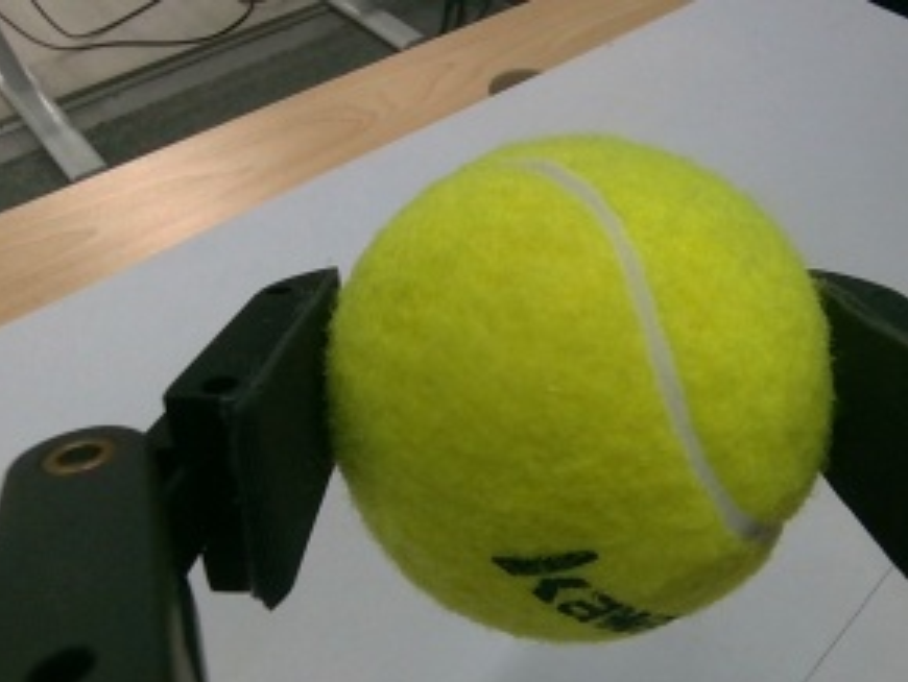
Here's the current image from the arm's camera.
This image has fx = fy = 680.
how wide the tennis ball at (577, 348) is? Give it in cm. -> 5.5 cm.
